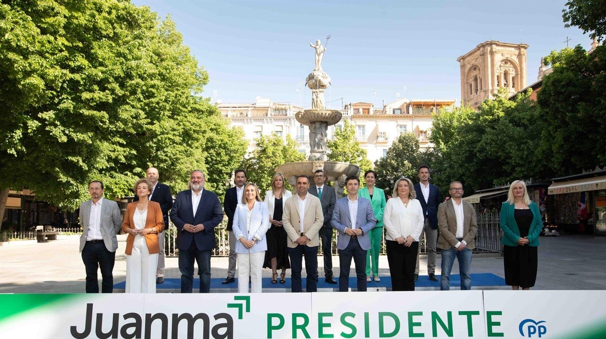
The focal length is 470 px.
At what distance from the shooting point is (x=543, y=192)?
32688 mm

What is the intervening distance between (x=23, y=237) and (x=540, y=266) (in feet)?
99.5

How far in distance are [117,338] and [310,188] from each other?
538cm

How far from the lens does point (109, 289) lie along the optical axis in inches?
302

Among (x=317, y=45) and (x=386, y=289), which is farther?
(x=317, y=45)

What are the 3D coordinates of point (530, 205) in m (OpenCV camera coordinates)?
(3.65, 0.57, 7.46)

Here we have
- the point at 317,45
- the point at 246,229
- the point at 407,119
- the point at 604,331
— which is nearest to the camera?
the point at 604,331

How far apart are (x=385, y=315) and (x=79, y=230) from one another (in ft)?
123

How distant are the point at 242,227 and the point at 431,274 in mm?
4162

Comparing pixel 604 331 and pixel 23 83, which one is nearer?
pixel 604 331

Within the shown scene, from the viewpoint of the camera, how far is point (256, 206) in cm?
745

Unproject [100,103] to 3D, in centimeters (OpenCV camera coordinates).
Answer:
(-873, -284, 2011)

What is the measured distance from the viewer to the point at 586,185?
21922 mm

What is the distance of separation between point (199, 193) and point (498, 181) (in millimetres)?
28711

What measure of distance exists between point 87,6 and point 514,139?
85.2 ft

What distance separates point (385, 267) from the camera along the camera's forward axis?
43.2 ft

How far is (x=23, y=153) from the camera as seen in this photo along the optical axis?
18.9 metres

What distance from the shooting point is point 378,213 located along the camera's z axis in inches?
355

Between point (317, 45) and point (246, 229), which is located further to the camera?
point (317, 45)

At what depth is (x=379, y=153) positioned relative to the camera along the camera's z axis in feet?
225

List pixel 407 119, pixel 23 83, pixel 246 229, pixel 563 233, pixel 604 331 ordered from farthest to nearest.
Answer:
pixel 407 119, pixel 563 233, pixel 23 83, pixel 246 229, pixel 604 331

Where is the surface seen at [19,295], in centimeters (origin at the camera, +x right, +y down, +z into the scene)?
(-289, 128, 475)

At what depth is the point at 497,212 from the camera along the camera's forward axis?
55.0 ft
